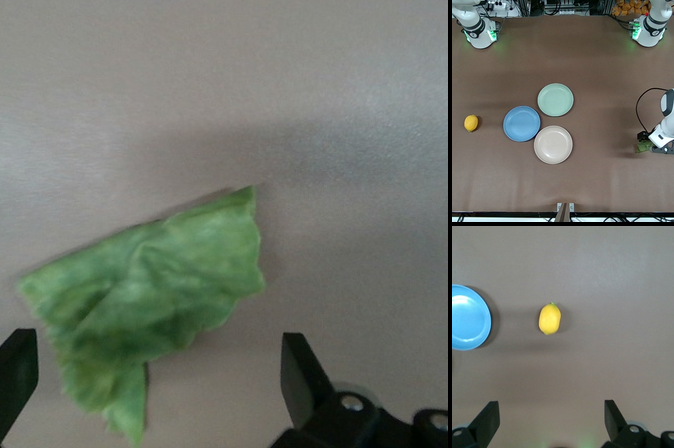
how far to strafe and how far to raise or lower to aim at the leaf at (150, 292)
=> The offset is 0.6 centimeters left and 1.8 centimeters up.
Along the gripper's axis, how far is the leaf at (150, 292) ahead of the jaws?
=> Approx. 2.2 centimeters.
